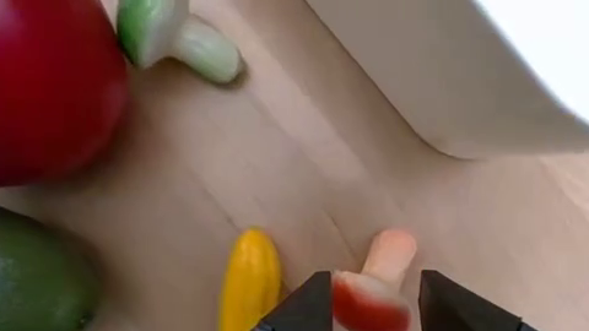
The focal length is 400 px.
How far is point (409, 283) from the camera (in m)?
0.139
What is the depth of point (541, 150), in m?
0.088
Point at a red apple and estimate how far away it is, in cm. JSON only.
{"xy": [20, 85], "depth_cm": 8.9}
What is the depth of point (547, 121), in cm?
6.7
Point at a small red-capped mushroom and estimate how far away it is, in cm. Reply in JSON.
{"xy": [373, 294], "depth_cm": 11.4}
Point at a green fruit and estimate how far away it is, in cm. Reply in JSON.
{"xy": [7, 294], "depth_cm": 9.5}
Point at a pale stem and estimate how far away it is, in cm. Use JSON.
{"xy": [390, 250], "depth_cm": 13.0}
